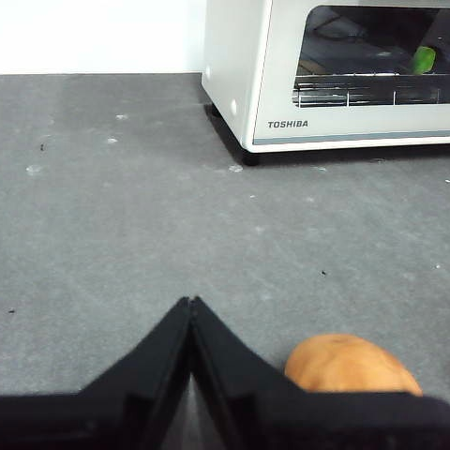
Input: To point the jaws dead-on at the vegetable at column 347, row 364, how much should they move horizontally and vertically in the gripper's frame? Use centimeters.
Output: Move the gripper 6.8 centimeters to the right and 5.1 centimeters down.
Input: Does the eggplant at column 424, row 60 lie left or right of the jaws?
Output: The answer is right.
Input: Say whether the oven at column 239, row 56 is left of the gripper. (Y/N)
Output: N
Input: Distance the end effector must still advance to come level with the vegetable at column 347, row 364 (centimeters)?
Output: Around 4.9 centimeters to go.
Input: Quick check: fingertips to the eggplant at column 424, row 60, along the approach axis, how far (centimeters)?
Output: The eggplant at column 424, row 60: 33.4 centimeters.
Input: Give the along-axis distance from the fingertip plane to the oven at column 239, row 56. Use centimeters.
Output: 34.3 centimeters ahead.
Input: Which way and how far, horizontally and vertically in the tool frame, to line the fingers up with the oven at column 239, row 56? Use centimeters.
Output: To center the oven at column 239, row 56 on the tool axis, the gripper moves 4.7 centimeters to the right and 8.0 centimeters up.
